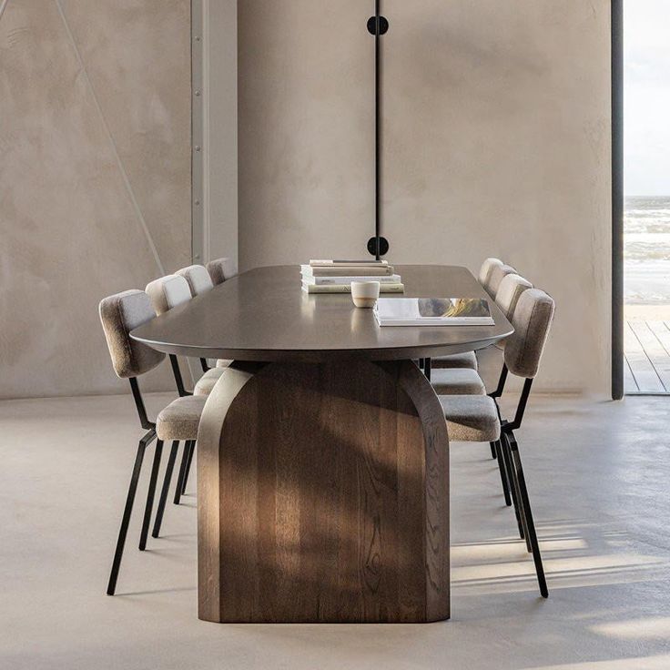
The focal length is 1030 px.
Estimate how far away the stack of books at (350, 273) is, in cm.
376.8
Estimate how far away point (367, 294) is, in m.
3.016
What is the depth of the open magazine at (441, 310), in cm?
279.3
